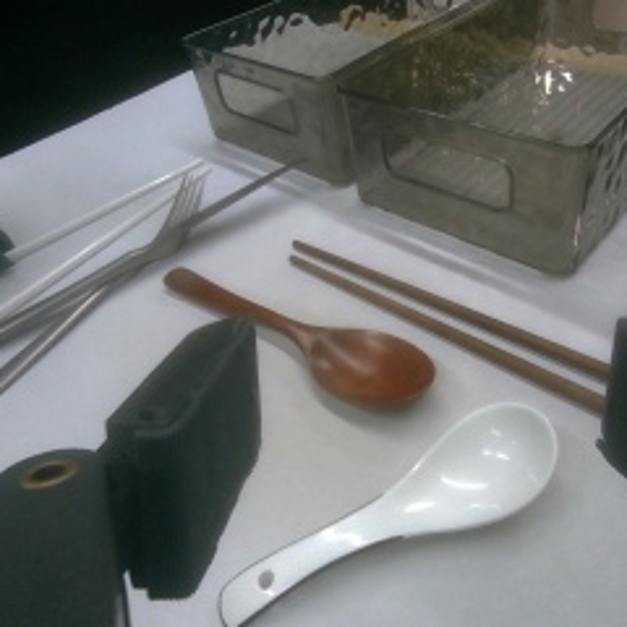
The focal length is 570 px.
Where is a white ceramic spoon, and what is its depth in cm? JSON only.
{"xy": [442, 489], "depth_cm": 21.1}
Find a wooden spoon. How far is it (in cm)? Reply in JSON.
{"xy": [351, 359], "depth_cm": 25.3}
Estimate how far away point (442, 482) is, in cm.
21.4
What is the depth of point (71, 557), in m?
0.051
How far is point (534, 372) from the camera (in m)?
0.254
